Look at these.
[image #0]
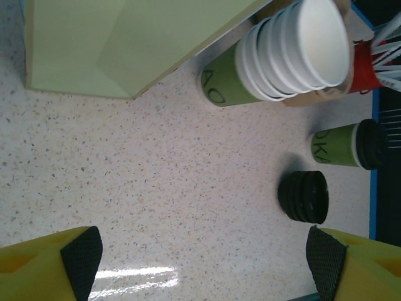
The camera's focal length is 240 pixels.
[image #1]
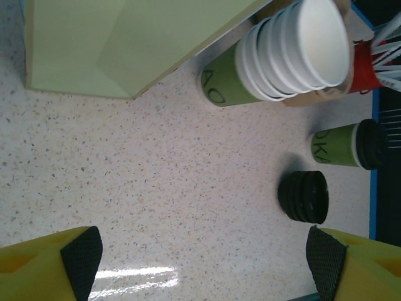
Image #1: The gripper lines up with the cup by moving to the right.
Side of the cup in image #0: right.
